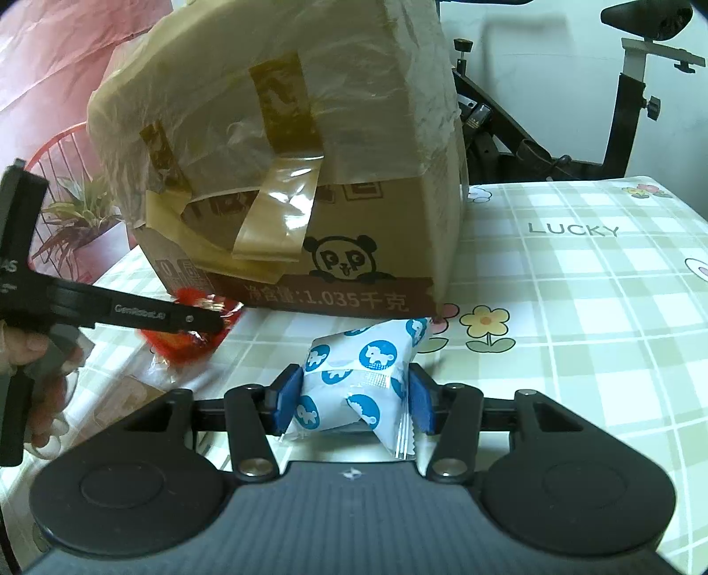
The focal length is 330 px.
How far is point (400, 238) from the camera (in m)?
0.171
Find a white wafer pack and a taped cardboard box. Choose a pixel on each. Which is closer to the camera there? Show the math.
White wafer pack: at (355, 382), depth: about 12.1 cm
Taped cardboard box: at (217, 130), depth: about 15.9 cm
Comparison: 12.1 < 15.9
Answer: white wafer pack
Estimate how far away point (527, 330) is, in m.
0.174
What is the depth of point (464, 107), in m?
0.779
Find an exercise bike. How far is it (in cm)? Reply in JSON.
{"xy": [487, 113], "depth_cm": 74.1}
